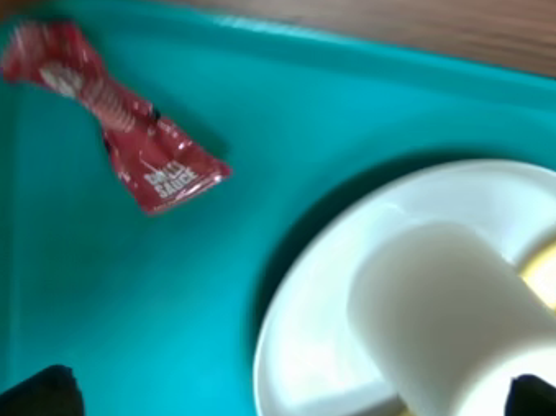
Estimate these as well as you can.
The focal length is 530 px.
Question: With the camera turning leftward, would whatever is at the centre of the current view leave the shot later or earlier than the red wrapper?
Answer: earlier

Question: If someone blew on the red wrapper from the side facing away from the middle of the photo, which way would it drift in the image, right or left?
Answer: right

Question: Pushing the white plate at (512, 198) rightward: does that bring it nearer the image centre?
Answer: no

